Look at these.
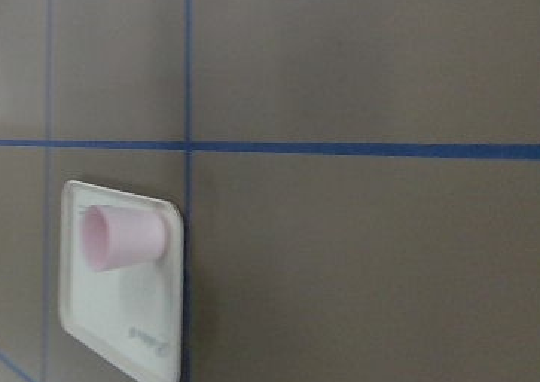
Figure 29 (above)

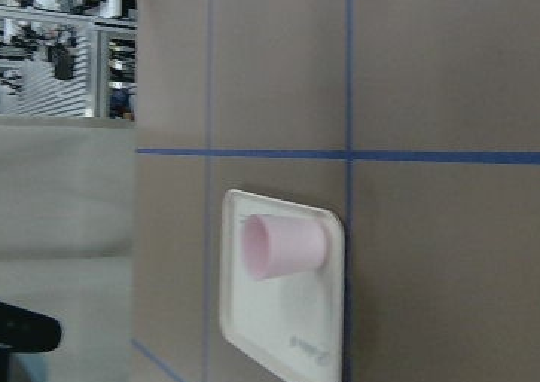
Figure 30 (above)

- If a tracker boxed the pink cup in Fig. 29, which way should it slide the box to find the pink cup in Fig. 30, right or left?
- Right.
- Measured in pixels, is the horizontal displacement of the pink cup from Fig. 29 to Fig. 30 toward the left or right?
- Right.
